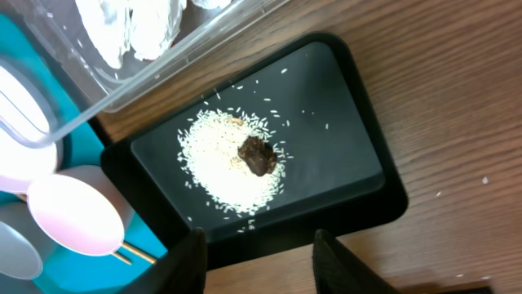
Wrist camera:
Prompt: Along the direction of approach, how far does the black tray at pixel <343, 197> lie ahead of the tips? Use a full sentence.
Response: Counting only the direction the gripper points, the black tray at pixel <343, 197> is ahead of the jaw tips by 16.9 centimeters.

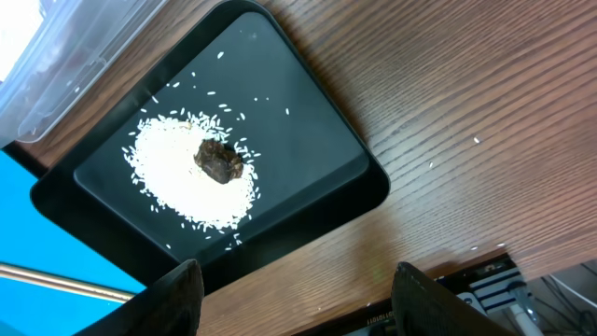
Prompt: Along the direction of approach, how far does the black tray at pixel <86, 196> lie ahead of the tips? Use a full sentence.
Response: Counting only the direction the gripper points, the black tray at pixel <86, 196> is ahead of the jaw tips by 19.0 centimeters.

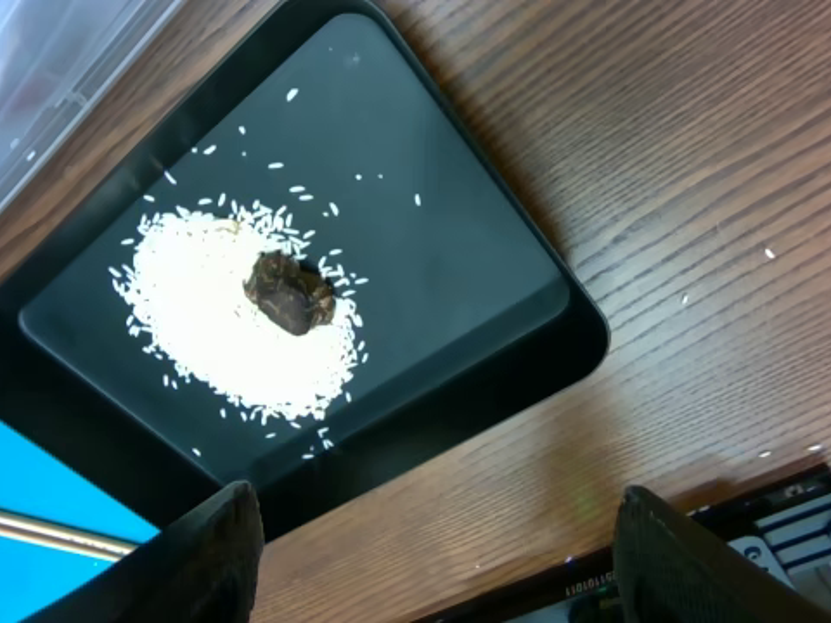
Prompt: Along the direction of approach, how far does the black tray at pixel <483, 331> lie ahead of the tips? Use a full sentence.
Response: Counting only the direction the gripper points, the black tray at pixel <483, 331> is ahead of the jaw tips by 18.4 centimeters.

